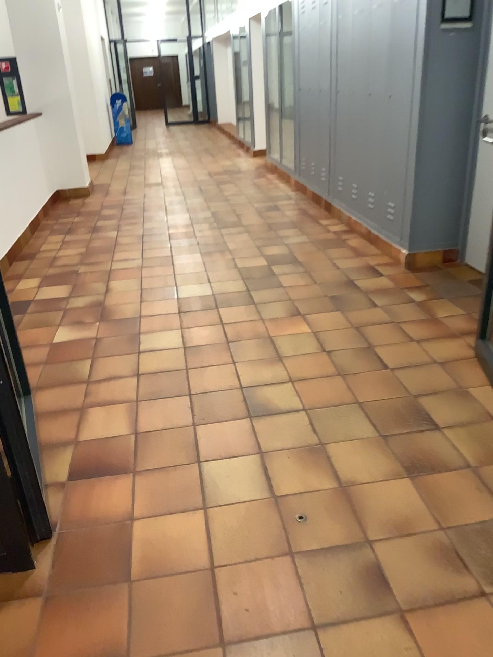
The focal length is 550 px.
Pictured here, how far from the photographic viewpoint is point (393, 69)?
12.8ft

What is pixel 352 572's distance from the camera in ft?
5.32

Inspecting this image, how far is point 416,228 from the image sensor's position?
390 centimetres

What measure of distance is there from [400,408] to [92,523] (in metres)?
1.34

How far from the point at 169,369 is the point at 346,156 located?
9.82ft

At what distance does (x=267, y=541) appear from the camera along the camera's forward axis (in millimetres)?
1744

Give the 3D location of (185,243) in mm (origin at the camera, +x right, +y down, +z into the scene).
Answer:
(-529, -678, 4797)

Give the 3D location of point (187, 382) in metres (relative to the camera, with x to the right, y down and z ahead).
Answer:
(-0.28, 0.30, 2.66)

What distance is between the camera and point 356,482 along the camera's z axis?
1.97 meters

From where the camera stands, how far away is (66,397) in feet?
8.54

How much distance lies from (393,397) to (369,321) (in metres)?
0.83

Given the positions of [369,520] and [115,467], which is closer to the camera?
[369,520]

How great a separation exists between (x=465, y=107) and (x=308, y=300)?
168 centimetres

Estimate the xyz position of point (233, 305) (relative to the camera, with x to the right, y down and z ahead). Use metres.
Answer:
(-0.08, -0.10, 3.52)

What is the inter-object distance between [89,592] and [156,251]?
11.0 ft

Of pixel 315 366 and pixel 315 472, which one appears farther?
pixel 315 366

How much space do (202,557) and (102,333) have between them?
1794 millimetres

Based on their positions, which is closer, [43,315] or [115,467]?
[115,467]

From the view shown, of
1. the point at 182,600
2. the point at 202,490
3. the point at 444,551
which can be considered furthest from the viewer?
the point at 202,490

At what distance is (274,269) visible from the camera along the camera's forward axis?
4.11 meters

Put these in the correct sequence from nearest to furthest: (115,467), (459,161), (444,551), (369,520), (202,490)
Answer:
(444,551) < (369,520) < (202,490) < (115,467) < (459,161)

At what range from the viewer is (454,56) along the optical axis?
353 centimetres

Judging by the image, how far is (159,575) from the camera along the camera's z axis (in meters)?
1.65
